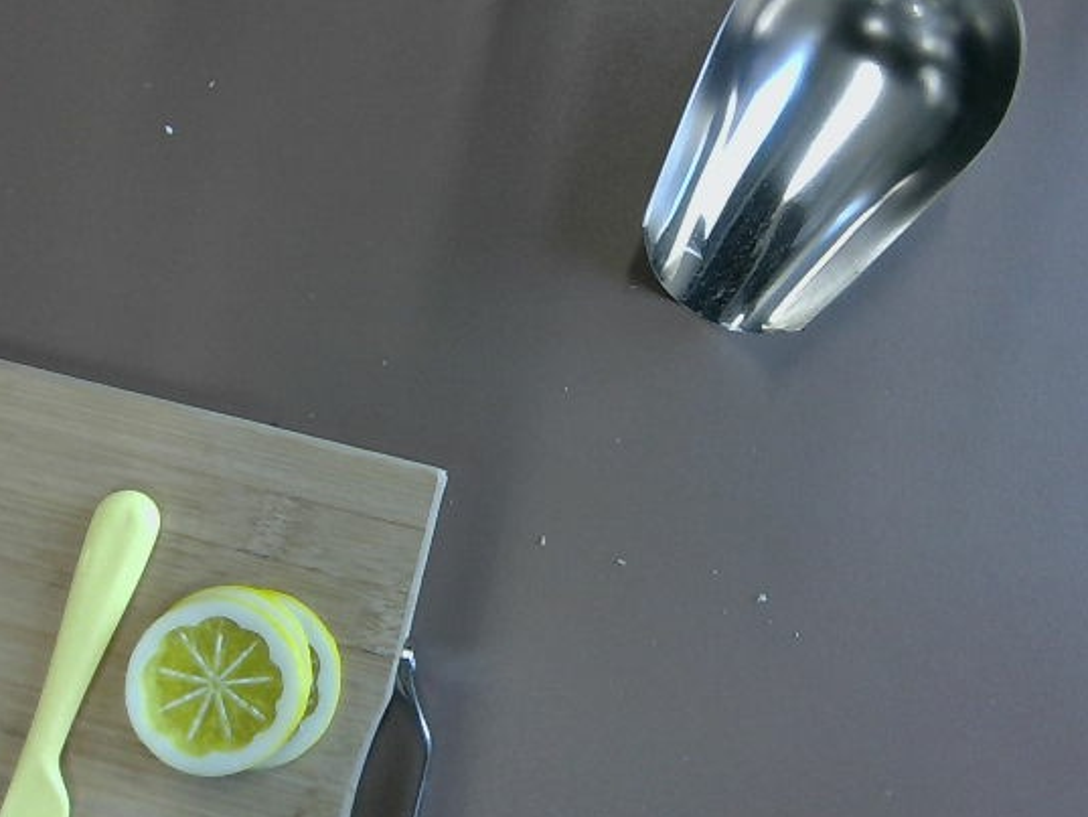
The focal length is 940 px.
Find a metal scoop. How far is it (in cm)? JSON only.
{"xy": [829, 116], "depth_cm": 32.9}
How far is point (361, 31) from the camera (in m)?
0.353
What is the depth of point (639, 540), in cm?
33.9
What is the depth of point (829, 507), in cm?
33.9
